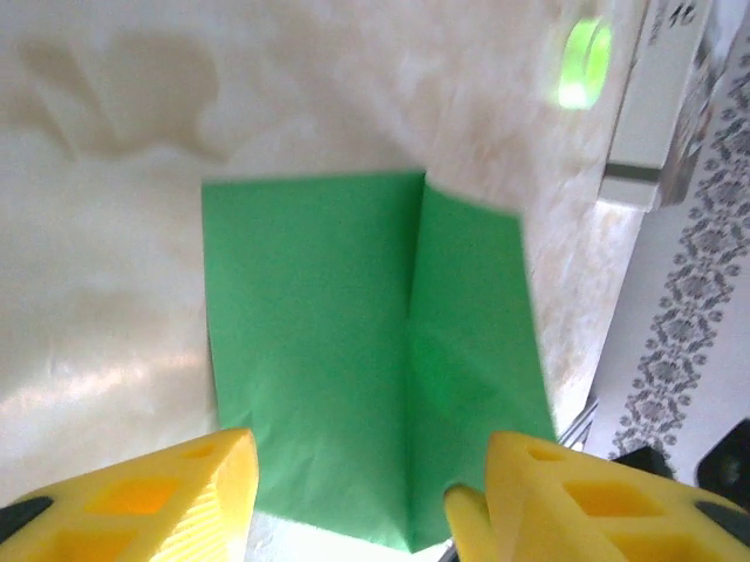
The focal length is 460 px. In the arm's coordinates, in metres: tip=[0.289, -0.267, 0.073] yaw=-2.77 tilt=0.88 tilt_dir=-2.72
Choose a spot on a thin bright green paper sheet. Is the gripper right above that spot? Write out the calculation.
Thin bright green paper sheet: pixel (373, 344)
Where the gripper would land: (203, 349)
Offset right in the picture ≈ 0.068 m
Offset up in the picture ≈ -0.027 m
Picture right, in the arm's axes = (cos(yaw), sin(yaw)) = (cos(-2.77), sin(-2.77)) = (-0.932, -0.363)
Picture up, in the arm's axes = (-sin(yaw), cos(yaw)) = (0.363, -0.932)
Move = offset right * picture right + offset up * picture up = 0.068 * (-0.932, -0.363) + (-0.027) * (0.363, -0.932) = (-0.073, 0.000) m
Target = tip + move = (0.289, -0.267) + (-0.073, 0.000) = (0.216, -0.267) m
Length of the move = sqrt((-0.073)^2 + 0.000^2) = 0.073 m
Lined up (within 0.02 m)? 0.073 >= 0.02, so no
